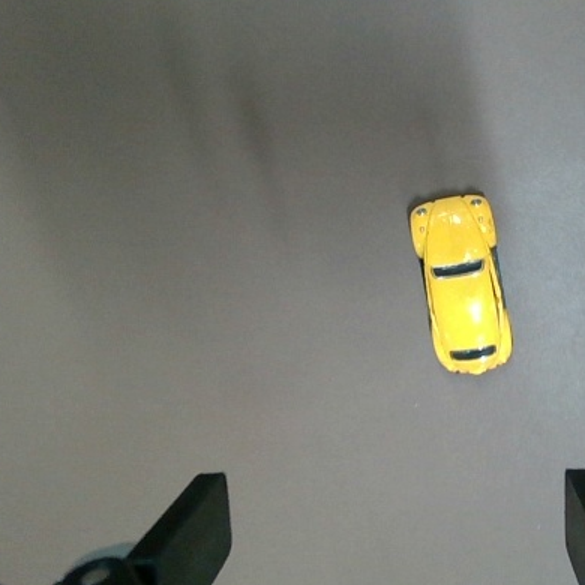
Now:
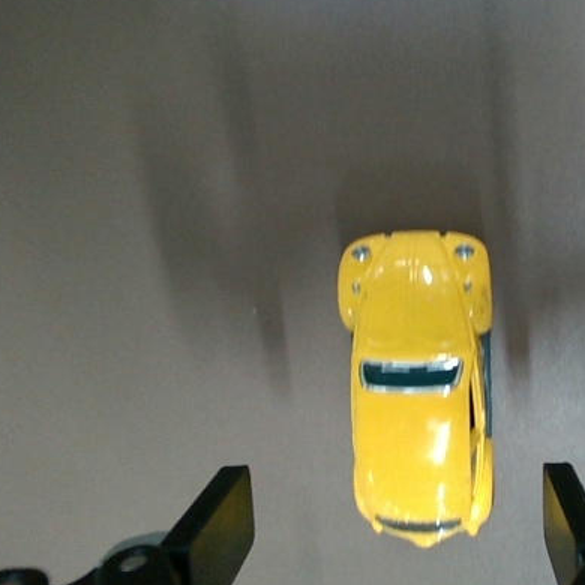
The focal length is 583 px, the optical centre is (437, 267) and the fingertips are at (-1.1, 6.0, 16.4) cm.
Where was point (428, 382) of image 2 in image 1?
[467, 270]
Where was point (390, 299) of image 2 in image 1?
[441, 233]
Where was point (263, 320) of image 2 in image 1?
[362, 265]
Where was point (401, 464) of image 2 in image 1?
[458, 315]
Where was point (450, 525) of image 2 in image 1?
[489, 351]
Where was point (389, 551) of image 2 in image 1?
[455, 390]
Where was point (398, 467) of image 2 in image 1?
[457, 318]
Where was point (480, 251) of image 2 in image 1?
[484, 201]
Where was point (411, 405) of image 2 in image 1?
[460, 283]
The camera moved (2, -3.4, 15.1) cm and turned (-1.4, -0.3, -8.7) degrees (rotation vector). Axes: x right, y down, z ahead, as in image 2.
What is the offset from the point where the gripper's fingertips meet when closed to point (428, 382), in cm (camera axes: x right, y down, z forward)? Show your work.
Same point in image 1: (467, 270)
Lens distortion: small
Corrected for the turn = (467, 270) rotated by (1.4, 0.3, 8.7) degrees = (470, 261)
Shift in y = 261 - 382 = -121 px
Pixels from centre = 261 - 267 = -6 px
Depth = (focal length * move down - pixels from centre * move ahead) / shift = (583 * (-3.4) - (-6) * 15.1) / (-121) = (-1982.2 - (-90.6)) / (-121) = -1891.6 / (-121) = 15.6 cm
Right of the camera = (x - centre x) * depth / focal length = (428 - 437) * 15.6 / 583 = -0.2 cm
Down from the camera = (y - centre y) * depth / focal length = (382 - 267) * 15.6 / 583 = 3.1 cm
From the fingertips = (right, down, depth) - fingertips = (-0.2, 3.1, 15.6) - (-1.1, 6.0, 16.4) = (0.9, -2.9, -0.8) cm
Between the fingers? no
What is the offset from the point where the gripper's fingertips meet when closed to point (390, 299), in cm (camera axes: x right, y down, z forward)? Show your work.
Same point in image 1: (441, 233)
Lens distortion: small
Corrected for the turn = (441, 233) rotated by (1.4, 0.3, 8.7) degrees = (450, 220)
Shift in y = 220 - 299 = -79 px
Pixels from centre = 220 - 267 = -47 px
Depth = (focal length * move down - pixels from centre * move ahead) / shift = (583 * (-3.4) - (-47) * 15.1) / (-79) = (-1982.2 - (-709.7)) / (-79) = -1272.5 / (-79) = 16.1 cm
Right of the camera = (x - centre x) * depth / focal length = (390 - 437) * 16.1 / 583 = -1.3 cm
Down from the camera = (y - centre y) * depth / focal length = (299 - 267) * 16.1 / 583 = 0.9 cm
From the fingertips = (right, down, depth) - fingertips = (-1.3, 0.9, 16.1) - (-1.1, 6.0, 16.4) = (-0.2, -5.1, -0.3) cm
Between the fingers? no
